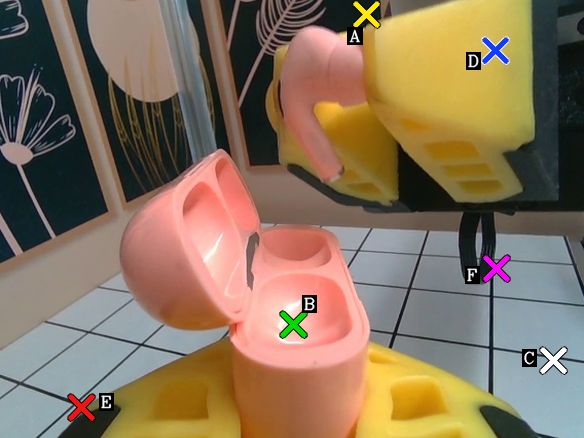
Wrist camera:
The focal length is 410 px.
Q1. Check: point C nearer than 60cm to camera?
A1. yes

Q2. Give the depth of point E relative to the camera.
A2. about 42.9cm

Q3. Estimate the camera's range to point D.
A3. about 7.8cm

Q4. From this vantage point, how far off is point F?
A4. about 56.6cm

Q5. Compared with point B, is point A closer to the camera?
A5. no

